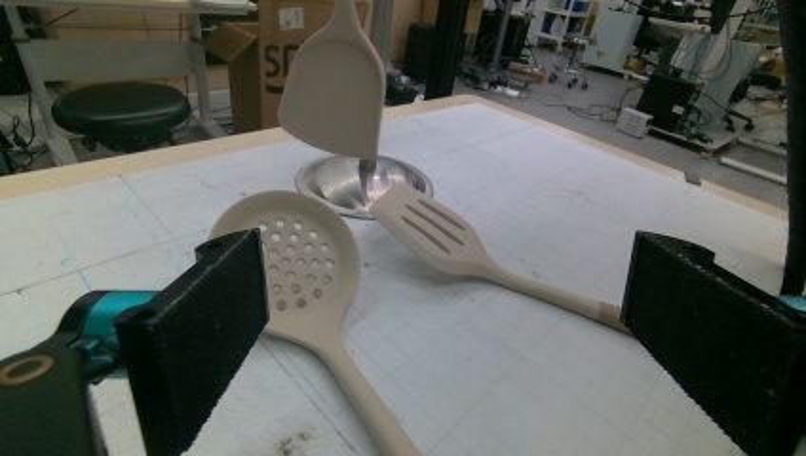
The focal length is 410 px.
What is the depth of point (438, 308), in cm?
30.5
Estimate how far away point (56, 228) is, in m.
0.324
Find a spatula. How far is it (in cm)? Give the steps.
Location: (333, 92)
Opposite edges: (289, 70), (385, 83)
Span in pixels = sqrt((385 - 289)^2 + (83 - 70)^2) = 97 px
Real span: about 8.2 cm
Distance = focal length * real span / span in pixels = 410 * 8.2 / 97 = 34.7 cm
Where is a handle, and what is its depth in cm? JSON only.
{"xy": [381, 418], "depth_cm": 21.1}
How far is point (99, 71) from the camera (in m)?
1.665
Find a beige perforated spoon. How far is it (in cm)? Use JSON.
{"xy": [312, 261], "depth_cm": 29.9}
